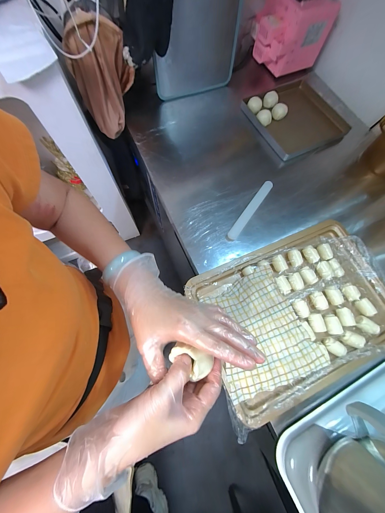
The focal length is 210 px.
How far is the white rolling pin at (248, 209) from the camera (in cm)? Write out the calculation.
Opposite edges: (271, 181), (229, 240)
True size ≈ 20.7 cm
Size in pixels = sqrt((271 - 229)^2 + (240 - 181)^2) = 72 px
Distance from the camera = focal length * true size / size in pixels = 210 * 20.7 / 72 = 60.4 cm
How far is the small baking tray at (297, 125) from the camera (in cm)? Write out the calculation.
Opposite edges: (241, 103), (350, 128)
True size ≈ 39.0 cm
Size in pixels = sqrt((350 - 241)^2 + (128 - 103)^2) = 112 px
Distance from the camera = focal length * true size / size in pixels = 210 * 39.0 / 112 = 73.1 cm
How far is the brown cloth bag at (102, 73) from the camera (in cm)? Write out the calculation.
Opposite edges: (77, 8), (117, 137)
True size ≈ 40.7 cm
Size in pixels = sqrt((117 - 77)^2 + (137 - 8)^2) = 135 px
Distance from the camera = focal length * true size / size in pixels = 210 * 40.7 / 135 = 63.3 cm
